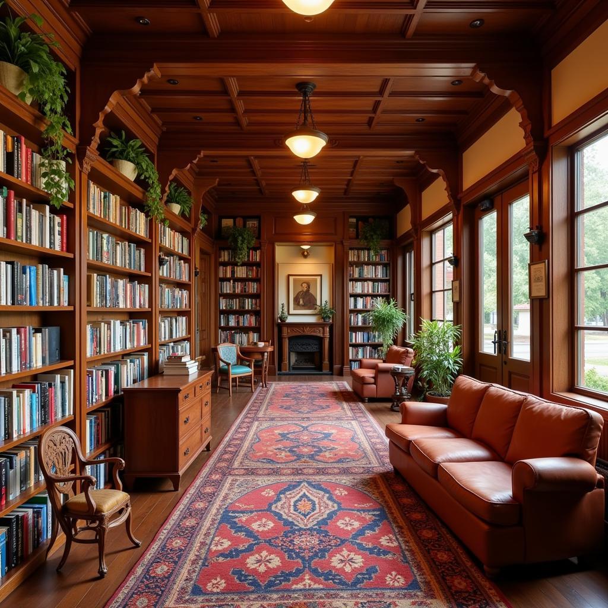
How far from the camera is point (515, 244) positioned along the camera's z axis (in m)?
4.77

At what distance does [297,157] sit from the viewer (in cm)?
671

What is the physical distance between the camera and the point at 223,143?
5.80 meters

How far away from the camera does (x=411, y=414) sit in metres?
3.99

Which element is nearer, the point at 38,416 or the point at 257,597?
the point at 257,597

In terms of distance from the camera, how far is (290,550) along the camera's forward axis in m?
2.68

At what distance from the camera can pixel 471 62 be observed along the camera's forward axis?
3631mm

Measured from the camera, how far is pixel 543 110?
375 centimetres

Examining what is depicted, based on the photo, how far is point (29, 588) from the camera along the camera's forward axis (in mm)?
2357

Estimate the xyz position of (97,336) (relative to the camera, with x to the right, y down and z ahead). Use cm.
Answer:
(-170, 27, 364)

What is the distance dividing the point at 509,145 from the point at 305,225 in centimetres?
557

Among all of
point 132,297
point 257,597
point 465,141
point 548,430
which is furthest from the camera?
point 465,141

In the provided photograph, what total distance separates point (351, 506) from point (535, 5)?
3.93 m

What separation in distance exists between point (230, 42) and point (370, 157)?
3.44 metres

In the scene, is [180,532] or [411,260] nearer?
[180,532]

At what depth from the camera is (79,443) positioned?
9.30 feet

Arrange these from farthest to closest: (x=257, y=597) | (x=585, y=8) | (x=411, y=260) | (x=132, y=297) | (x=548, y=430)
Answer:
(x=411, y=260) → (x=132, y=297) → (x=585, y=8) → (x=548, y=430) → (x=257, y=597)

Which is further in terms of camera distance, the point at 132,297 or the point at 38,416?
the point at 132,297

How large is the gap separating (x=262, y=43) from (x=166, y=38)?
77cm

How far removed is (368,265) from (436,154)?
3914 millimetres

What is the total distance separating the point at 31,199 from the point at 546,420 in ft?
11.8

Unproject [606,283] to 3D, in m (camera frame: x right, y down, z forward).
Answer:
(2.19, -0.15, 3.20)

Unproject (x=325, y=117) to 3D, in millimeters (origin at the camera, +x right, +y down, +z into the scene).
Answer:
(249, -2208, 5238)
